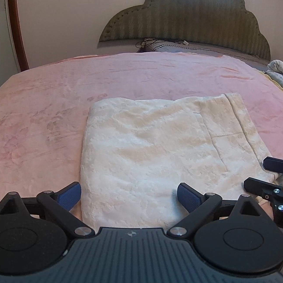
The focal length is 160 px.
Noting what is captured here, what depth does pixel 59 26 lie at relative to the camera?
3.407 feet

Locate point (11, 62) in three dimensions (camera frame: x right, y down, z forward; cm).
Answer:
(-111.9, -71.6, 98.6)

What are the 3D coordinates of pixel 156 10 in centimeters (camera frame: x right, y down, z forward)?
(15.1, -112.9, 107.9)

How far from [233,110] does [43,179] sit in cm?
31.0

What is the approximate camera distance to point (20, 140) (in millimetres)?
241

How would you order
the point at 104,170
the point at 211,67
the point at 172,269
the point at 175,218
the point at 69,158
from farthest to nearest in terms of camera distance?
1. the point at 211,67
2. the point at 69,158
3. the point at 104,170
4. the point at 175,218
5. the point at 172,269

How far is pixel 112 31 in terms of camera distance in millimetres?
1161

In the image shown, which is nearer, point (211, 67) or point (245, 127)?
point (245, 127)

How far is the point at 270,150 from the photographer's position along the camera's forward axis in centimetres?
23.8

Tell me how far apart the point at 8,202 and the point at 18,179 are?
151 mm

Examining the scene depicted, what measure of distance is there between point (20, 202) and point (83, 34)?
59.48 inches

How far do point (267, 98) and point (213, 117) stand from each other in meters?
0.37

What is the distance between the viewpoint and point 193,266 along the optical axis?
4.0cm

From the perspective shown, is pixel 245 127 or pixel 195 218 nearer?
pixel 195 218

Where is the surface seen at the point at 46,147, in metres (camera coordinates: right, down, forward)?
(-0.149, 0.009, 0.230)

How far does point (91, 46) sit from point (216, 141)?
4.690ft

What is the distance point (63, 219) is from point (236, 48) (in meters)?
2.06

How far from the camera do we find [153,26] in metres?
1.17

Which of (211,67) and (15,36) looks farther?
(15,36)

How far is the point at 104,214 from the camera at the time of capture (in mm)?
135

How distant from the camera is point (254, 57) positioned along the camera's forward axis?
145.5 centimetres

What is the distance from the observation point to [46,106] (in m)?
0.33

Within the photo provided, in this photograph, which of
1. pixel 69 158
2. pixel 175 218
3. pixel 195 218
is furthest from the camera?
pixel 69 158
